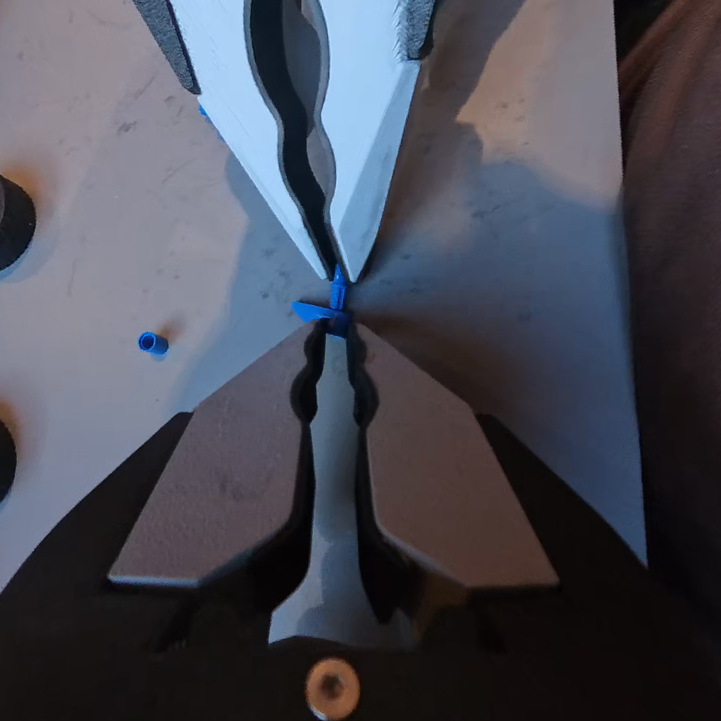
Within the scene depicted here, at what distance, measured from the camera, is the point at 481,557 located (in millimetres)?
68

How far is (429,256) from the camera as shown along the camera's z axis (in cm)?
15.7

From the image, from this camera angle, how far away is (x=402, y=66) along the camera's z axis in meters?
0.106

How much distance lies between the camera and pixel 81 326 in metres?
0.175

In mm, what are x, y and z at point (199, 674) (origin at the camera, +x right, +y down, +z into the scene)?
(-18, 35, 49)

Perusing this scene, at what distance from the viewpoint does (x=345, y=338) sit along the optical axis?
0.155 m

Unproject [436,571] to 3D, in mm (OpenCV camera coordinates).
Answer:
(11, 30, 65)

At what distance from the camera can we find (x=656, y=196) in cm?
13.9

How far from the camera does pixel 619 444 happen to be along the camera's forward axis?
0.137 metres

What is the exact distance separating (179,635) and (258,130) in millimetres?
119

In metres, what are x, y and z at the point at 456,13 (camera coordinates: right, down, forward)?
(0.034, -0.125, 0.170)

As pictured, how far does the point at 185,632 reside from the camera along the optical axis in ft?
0.191

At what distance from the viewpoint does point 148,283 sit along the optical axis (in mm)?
173
